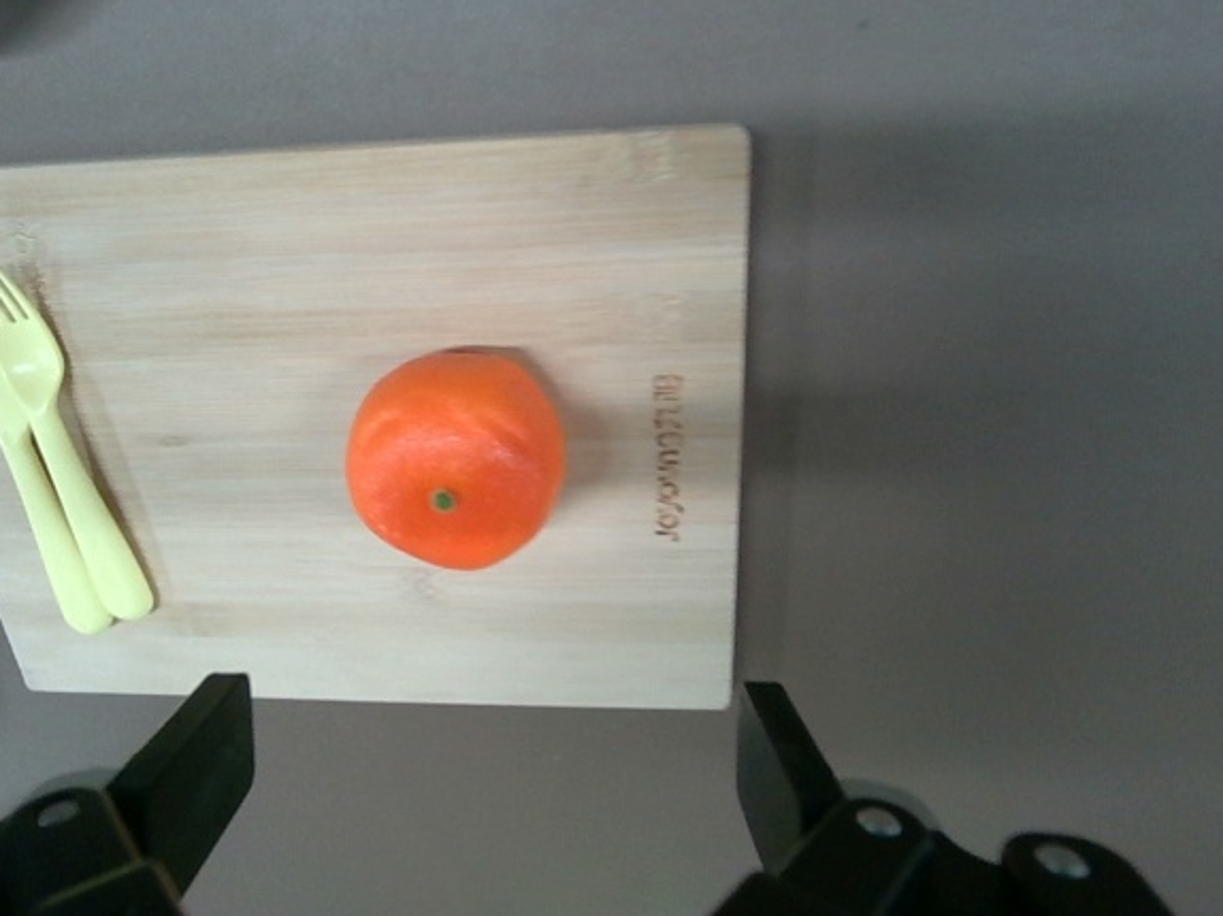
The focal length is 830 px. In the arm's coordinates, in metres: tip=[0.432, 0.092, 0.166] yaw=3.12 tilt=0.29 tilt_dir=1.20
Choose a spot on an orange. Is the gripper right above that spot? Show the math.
Orange: pixel (454, 459)
Going straight down, the gripper lands at: (551, 475)
Error right in the picture ≈ -0.028 m
Error up in the picture ≈ 0.012 m
Picture right, in the arm's axes = (cos(yaw), sin(yaw)) = (cos(3.12), sin(3.12)) = (-1.000, 0.022)
Picture up, in the arm's axes = (-sin(yaw), cos(yaw)) = (-0.022, -1.000)
Move = error right × picture right + error up × picture up = -0.028 × (-1.000, 0.022) + 0.012 × (-0.022, -1.000) = (0.028, -0.013) m
Goal = tip + move = (0.432, 0.092) + (0.028, -0.013) = (0.460, 0.079) m
Length of the move = √(0.028² + (-0.013)²) = 0.031 m
Lined up (within 0.02 m)? 0.031 ≥ 0.02, so no
